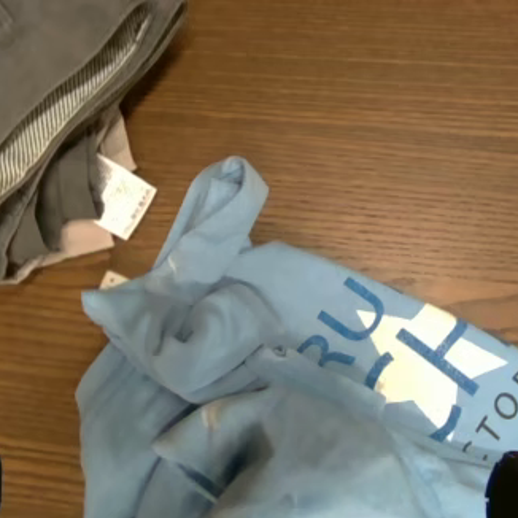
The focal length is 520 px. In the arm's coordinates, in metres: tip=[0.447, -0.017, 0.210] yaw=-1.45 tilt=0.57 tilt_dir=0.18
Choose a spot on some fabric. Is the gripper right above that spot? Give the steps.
Fabric: pixel (307, 410)
Going straight down, the gripper lands at: (260, 385)
Error right in the image ≈ 0.026 m
Error up in the image ≈ -0.013 m
Image right, in the arm's axes = (cos(yaw), sin(yaw)) = (cos(-1.45), sin(-1.45)) = (0.121, -0.993)
Image up, in the arm's axes = (-sin(yaw), cos(yaw)) = (0.993, 0.121)
Move = error right · image right + error up · image up = 0.026 · (0.121, -0.993) + (-0.013) · (0.993, 0.121) = (-0.010, -0.027) m
Target = tip + move = (0.447, -0.017) + (-0.010, -0.027) = (0.437, -0.044) m
Distance to move = √((-0.010)² + (-0.027)²) = 0.029 m
Lined up (within 0.02 m)? 0.029 ≥ 0.02, so no
